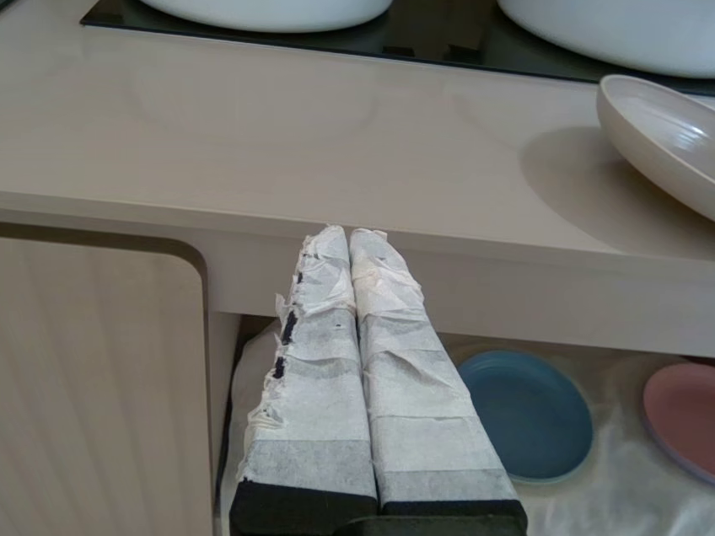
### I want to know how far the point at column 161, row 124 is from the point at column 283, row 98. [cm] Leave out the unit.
10.8

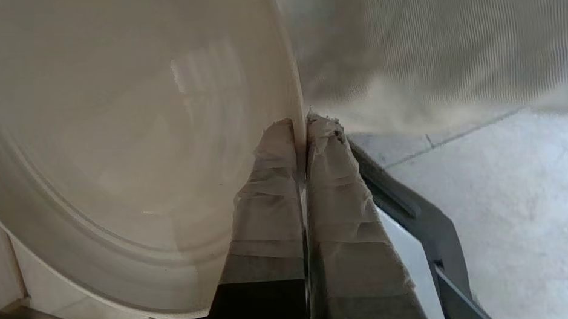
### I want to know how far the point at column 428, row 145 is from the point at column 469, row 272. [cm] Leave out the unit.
27.0

